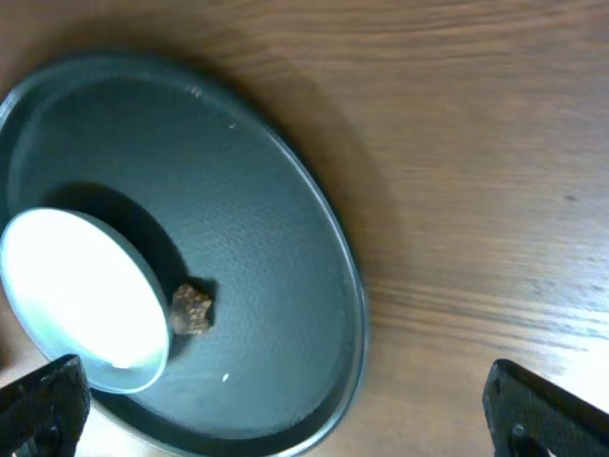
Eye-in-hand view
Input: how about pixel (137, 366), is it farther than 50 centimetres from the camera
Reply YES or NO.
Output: NO
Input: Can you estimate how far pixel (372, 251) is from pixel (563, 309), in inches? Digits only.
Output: 4.4
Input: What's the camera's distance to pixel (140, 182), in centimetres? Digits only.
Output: 31.0
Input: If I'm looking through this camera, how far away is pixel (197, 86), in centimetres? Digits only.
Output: 25.9
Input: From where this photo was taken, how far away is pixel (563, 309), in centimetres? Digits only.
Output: 24.1
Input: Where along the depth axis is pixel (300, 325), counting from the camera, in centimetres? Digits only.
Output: 30.6
